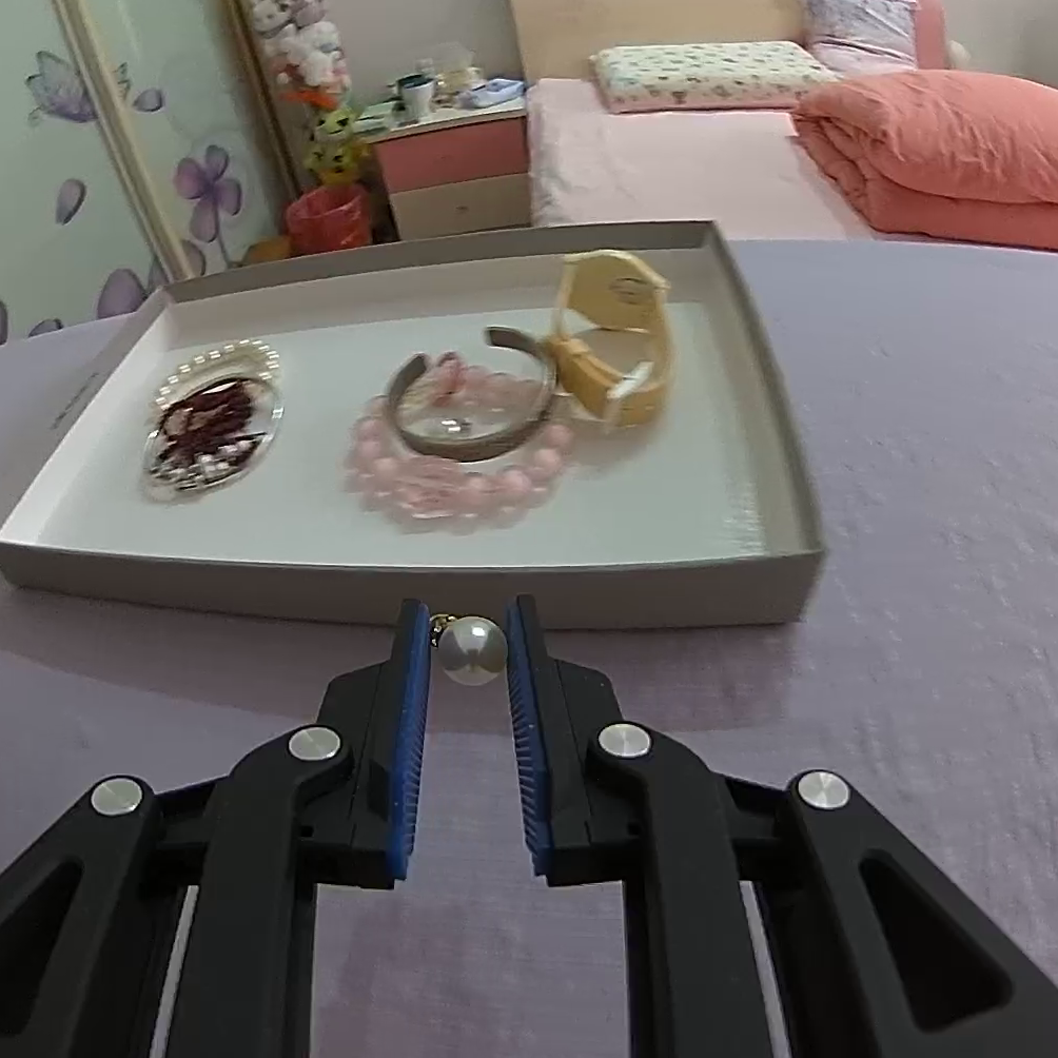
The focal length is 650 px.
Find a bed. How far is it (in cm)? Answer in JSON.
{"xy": [681, 182], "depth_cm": 112.7}
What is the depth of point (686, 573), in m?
0.159
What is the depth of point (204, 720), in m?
0.186
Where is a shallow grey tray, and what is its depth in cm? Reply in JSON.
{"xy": [281, 576], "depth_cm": 18.5}
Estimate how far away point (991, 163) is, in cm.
72.6
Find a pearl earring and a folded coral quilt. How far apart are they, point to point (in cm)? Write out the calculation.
Pearl earring: at (472, 650), depth ≈ 12.3 cm
Folded coral quilt: at (986, 154), depth ≈ 72.4 cm
Gap in the image plane ≈ 99.9 cm
Depth gap = 72.4 − 12.3 = 60.1 cm
Distance = √(gap in the image plane² + depth gap²) = √(99.9² + 60.1²) = 116.6 cm
